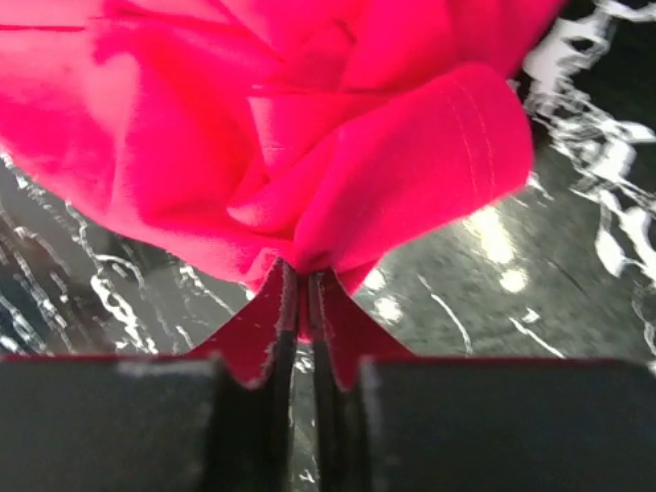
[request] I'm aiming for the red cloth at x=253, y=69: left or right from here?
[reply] left
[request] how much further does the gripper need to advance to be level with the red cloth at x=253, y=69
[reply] approximately 74 millimetres
